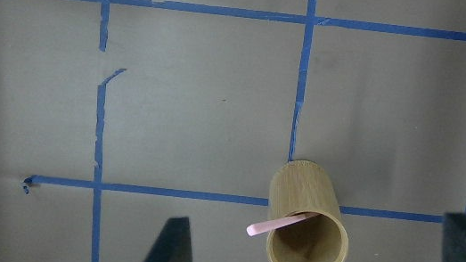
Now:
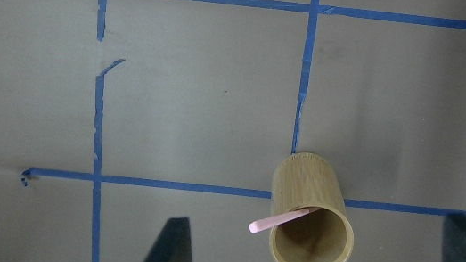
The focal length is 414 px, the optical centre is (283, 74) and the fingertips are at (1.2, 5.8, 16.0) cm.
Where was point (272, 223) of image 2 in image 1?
[269, 227]
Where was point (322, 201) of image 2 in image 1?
[318, 207]
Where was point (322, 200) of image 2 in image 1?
[318, 206]
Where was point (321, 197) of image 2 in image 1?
[317, 203]
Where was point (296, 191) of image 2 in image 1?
[292, 197]
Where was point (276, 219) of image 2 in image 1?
[273, 223]
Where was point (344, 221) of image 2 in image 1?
[339, 226]
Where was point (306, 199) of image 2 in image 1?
[302, 205]
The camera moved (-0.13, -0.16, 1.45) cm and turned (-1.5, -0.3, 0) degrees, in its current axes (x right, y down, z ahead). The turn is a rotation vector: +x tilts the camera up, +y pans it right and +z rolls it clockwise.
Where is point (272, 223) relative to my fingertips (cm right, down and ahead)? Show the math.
In image 1: (269, 227)
Lens distortion: small
With the camera's turn undone = (269, 227) rotated by (1.5, 0.3, 0) degrees = (271, 215)
Disparity in y = 215 - 223 = -8 px, too small to triangulate
Depth ~ 34.5 cm
Right of the camera = (x - centre x) * depth / focal length = (272 - 283) * 34.5 / 414 = -0.9 cm
Down from the camera = (y - centre y) * depth / focal length = (223 - 74) * 34.5 / 414 = 12.4 cm
Offset = (right, down, depth) - fingertips = (-0.9, 12.4, 34.5) - (1.2, 5.8, 16.0) = (-2.1, 6.6, 18.5) cm
Between the fingers? no
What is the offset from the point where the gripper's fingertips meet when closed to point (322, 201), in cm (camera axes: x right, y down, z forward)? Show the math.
In image 1: (318, 207)
Lens distortion: small
With the camera's turn undone = (318, 207) rotated by (1.5, 0.3, 0) degrees = (320, 195)
Disparity in y = 195 - 201 = -6 px, too small to triangulate
Depth ~ 39.5 cm
Right of the camera = (x - centre x) * depth / focal length = (322 - 283) * 39.5 / 414 = 3.7 cm
Down from the camera = (y - centre y) * depth / focal length = (201 - 74) * 39.5 / 414 = 12.1 cm
Offset = (right, down, depth) - fingertips = (3.7, 12.1, 39.5) - (1.2, 5.8, 16.0) = (2.5, 6.3, 23.5) cm
Between the fingers? no
